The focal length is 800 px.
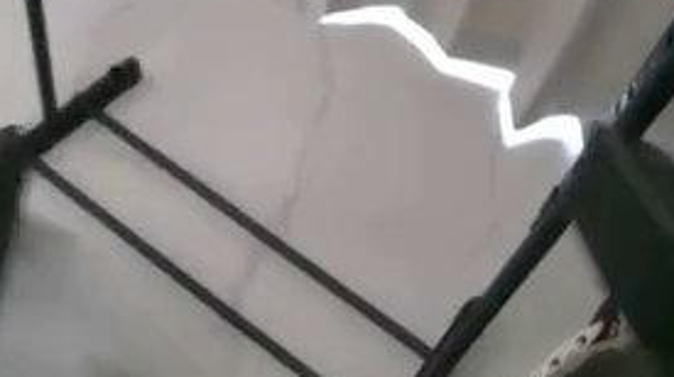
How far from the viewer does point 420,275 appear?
4.180ft

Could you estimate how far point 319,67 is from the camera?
1.492m

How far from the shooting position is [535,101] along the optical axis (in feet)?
4.708

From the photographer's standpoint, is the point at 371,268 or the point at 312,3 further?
the point at 312,3

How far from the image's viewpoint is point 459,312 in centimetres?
123.6

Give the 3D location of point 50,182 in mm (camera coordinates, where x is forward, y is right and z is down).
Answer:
(1229, -462, -10)

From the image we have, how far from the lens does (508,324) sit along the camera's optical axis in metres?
1.251

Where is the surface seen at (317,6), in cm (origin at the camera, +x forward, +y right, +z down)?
(157.7, -4.3, -36.5)

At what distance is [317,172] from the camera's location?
4.438 feet

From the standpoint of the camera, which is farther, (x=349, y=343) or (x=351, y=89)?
(x=351, y=89)

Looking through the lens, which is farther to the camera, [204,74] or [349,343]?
[204,74]

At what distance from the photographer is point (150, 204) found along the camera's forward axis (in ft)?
4.091

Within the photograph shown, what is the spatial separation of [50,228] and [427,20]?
0.802 m

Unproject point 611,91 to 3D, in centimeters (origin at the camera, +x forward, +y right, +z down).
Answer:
(137.0, 44.9, -16.2)

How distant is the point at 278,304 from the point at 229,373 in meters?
0.132

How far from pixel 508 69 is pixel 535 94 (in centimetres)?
9.5

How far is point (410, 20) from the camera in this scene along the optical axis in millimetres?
1557

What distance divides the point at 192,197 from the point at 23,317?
0.324m

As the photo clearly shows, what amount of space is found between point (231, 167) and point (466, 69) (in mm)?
503

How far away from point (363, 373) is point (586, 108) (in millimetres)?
621

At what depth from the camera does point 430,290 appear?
49.58 inches
